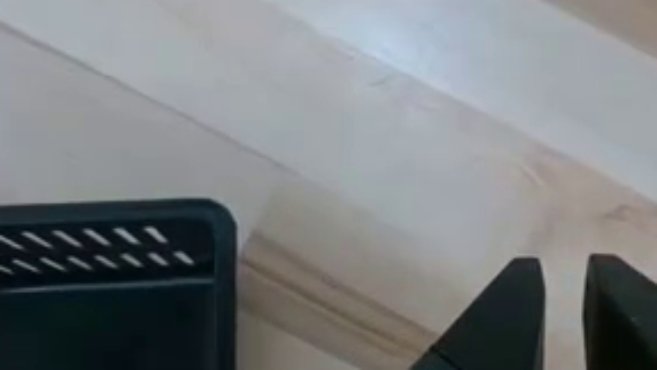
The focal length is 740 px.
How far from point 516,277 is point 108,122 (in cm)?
17.3

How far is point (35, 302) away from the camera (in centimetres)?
23.2

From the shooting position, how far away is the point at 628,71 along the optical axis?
0.23m

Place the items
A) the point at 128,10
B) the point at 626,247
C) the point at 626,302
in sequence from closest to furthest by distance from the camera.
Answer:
the point at 626,302 → the point at 626,247 → the point at 128,10

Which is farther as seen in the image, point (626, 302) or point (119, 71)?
point (119, 71)

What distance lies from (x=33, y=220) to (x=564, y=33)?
162 millimetres

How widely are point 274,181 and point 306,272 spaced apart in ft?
0.10

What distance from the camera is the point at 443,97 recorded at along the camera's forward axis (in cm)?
23.5

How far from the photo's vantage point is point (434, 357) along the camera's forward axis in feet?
0.24

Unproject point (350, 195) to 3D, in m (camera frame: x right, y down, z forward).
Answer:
(0.007, 0.003, 0.233)

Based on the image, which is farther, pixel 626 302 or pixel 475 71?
pixel 475 71

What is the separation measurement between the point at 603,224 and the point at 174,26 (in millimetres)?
148

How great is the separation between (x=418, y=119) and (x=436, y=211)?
0.096 ft

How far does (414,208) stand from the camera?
0.23 metres

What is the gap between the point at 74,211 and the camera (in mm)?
184

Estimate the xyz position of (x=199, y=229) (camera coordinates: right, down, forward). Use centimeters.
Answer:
(-2.9, 1.0, 18.7)

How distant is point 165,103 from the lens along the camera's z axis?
241 mm

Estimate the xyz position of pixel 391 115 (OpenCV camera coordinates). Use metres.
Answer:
(0.020, -0.022, 0.236)

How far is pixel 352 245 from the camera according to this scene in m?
0.23

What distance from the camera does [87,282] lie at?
0.23 metres

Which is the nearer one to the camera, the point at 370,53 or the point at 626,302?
the point at 626,302

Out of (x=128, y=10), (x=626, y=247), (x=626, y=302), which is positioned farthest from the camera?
(x=128, y=10)

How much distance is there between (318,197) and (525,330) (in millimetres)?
157
